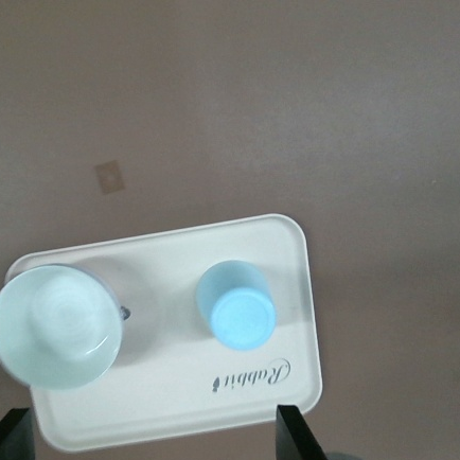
### Determine the axial distance between the fingertips and the blue cup located at 234,301. Answer in a sentence.
Depth-wise, along the approach, the blue cup located at 234,301 lies in front of the fingers by 18.0 centimetres.

### Is the arm lined up on the blue cup located at 234,301, give or take 2 centimetres? Yes or no?
no

